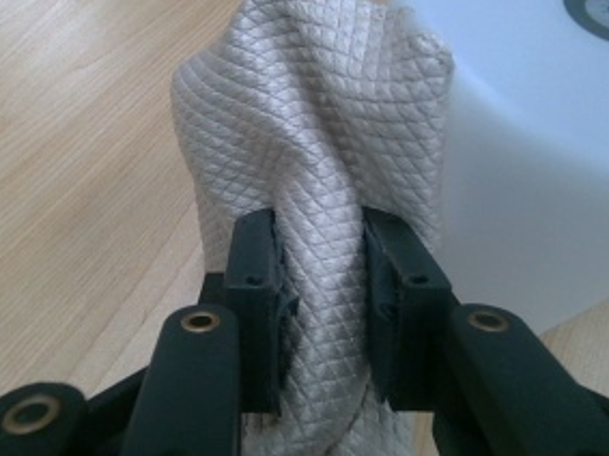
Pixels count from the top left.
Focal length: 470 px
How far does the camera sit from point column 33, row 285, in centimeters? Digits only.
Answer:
17.3
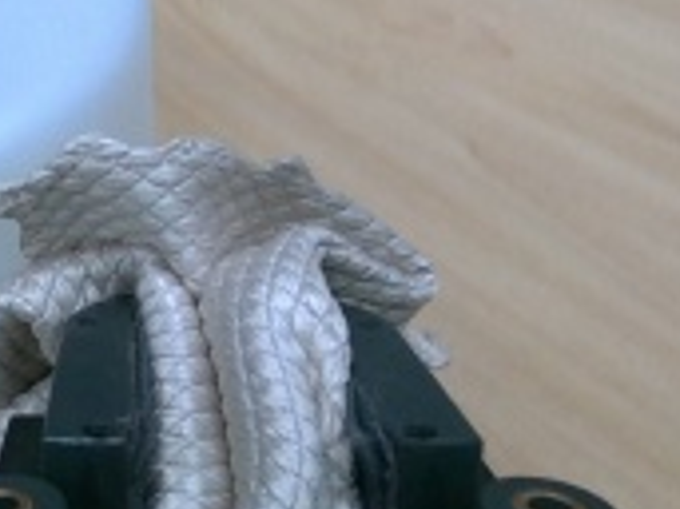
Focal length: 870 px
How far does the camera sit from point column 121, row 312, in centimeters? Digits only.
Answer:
10.0
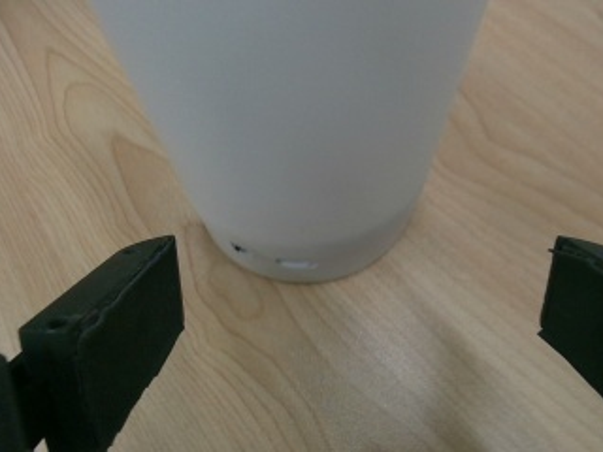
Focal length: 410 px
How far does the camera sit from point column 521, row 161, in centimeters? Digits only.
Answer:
16.0
